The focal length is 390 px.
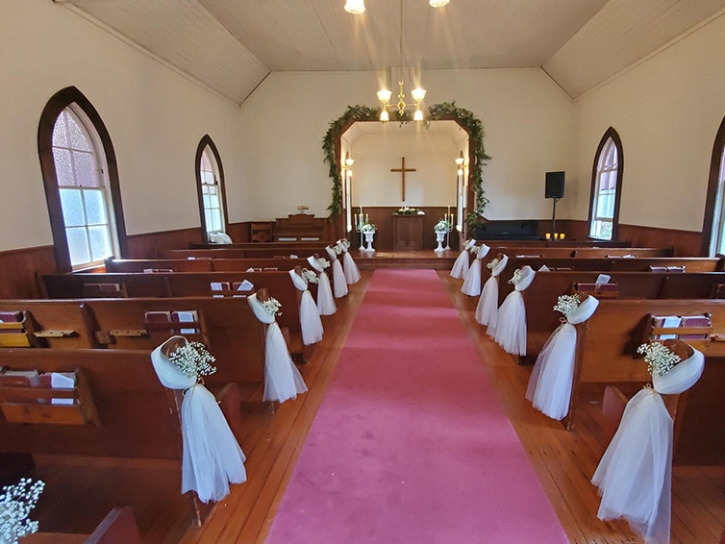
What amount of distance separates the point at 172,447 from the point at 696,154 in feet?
20.2

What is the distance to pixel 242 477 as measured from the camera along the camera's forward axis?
6.83 ft

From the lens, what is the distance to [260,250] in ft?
20.0

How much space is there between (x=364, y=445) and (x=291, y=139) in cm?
773

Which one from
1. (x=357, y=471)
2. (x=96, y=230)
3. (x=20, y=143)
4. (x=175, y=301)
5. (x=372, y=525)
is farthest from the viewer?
(x=96, y=230)

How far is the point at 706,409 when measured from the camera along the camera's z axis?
1617 millimetres

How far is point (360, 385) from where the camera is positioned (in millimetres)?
3228

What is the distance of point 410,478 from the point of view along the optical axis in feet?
7.05

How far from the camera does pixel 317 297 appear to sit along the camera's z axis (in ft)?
15.5

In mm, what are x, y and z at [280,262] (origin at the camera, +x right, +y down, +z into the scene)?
(-891, -108, 4489)

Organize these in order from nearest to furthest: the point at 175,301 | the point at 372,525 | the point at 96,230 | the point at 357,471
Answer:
the point at 372,525 → the point at 357,471 → the point at 175,301 → the point at 96,230

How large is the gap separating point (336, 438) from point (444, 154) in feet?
32.8

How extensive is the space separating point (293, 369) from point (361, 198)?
8984mm

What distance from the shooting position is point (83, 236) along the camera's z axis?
15.5 feet

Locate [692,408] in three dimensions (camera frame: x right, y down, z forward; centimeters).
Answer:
(147, 60, 161)

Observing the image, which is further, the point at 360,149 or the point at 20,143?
the point at 360,149

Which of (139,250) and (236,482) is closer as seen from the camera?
(236,482)

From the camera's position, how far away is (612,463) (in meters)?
1.72

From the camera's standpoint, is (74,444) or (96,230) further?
(96,230)

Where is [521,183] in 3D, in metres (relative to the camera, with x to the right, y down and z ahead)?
(3.59, -2.00, 8.43)

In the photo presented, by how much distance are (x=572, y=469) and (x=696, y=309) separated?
1287mm

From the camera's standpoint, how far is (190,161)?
22.5 feet

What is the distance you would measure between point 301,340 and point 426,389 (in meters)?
1.28
